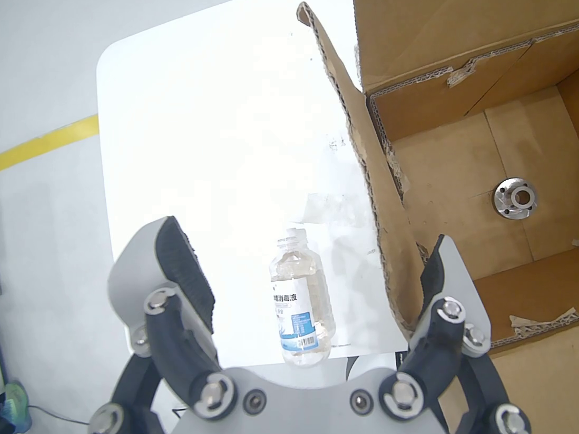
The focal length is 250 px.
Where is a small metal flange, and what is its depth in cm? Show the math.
Pixel: (516, 197)
Endpoints: (512, 178), (517, 220)
Size in the image = √((517 - 512)² + (220 - 178)²) = 42 px
Physical size ≈ 5.6 cm
Distance from the camera = focal length × physical size / size in the image = 250 × 5.6 / 42 = 33.3 cm
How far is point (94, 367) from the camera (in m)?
1.13
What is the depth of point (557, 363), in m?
0.18
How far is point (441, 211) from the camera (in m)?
0.35
